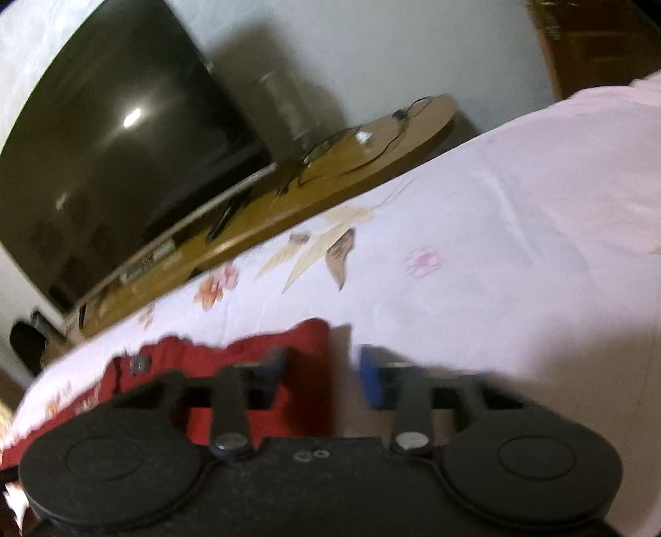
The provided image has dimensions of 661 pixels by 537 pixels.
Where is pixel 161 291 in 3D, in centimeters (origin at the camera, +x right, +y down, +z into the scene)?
(-41.1, 2.1, 73.0)

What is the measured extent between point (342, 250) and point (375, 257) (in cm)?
3.8

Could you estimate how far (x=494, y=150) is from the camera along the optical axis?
0.262 m

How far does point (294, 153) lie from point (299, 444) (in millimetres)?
883

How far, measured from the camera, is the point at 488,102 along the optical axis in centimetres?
83.0

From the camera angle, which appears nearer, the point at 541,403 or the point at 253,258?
the point at 541,403

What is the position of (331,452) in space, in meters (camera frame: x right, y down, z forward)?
(0.002, 0.035, 0.056)

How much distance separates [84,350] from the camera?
453 mm

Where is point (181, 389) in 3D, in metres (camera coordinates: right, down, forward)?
(-0.041, 0.031, 0.080)

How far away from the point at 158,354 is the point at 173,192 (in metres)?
0.632

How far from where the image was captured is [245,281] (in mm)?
311

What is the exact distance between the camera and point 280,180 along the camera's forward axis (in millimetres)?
807

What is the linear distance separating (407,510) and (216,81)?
2.606 ft

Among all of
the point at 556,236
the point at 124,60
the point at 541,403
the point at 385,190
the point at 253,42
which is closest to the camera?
the point at 541,403

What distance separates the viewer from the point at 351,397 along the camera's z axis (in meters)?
0.154

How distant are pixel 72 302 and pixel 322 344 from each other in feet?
4.377

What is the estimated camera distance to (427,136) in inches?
23.93

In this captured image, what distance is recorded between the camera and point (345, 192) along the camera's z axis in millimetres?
596

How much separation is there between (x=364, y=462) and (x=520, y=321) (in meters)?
0.124

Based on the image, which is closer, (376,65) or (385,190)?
(385,190)

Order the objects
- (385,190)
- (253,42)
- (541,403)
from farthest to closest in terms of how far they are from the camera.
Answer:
1. (253,42)
2. (385,190)
3. (541,403)

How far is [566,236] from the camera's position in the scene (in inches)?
5.85

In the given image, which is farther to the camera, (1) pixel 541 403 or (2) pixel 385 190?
(2) pixel 385 190
